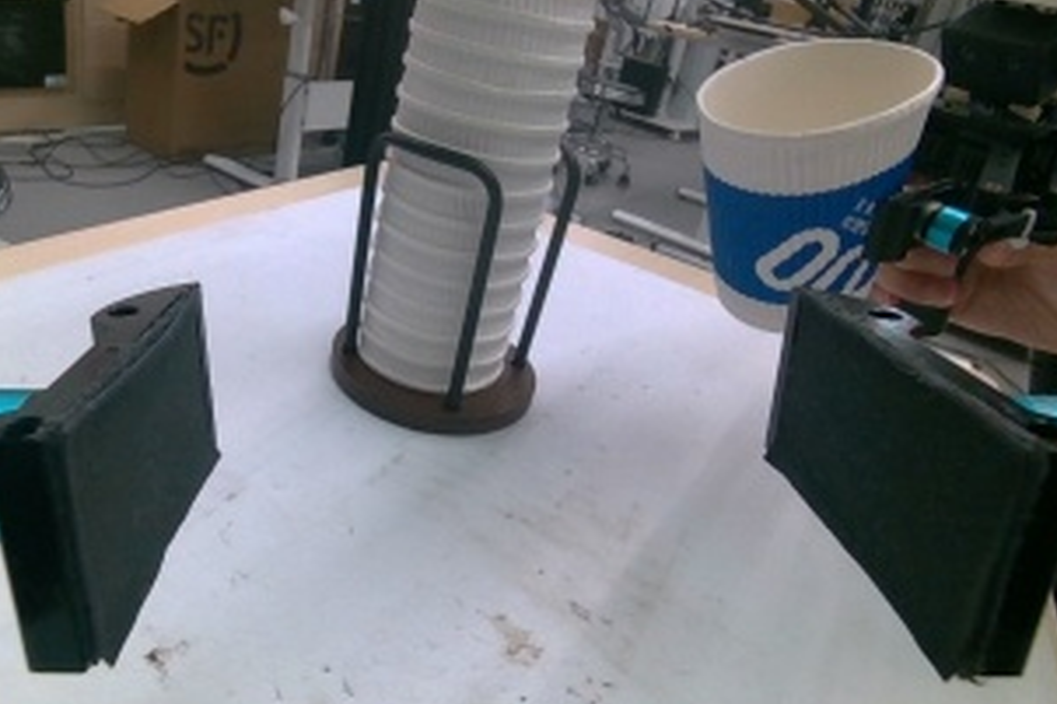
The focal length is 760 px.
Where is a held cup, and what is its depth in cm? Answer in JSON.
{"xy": [810, 166], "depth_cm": 25.0}
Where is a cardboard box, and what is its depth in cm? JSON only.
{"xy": [201, 47], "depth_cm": 241.7}
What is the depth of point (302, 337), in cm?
41.5
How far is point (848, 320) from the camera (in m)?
0.089
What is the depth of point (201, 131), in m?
2.552
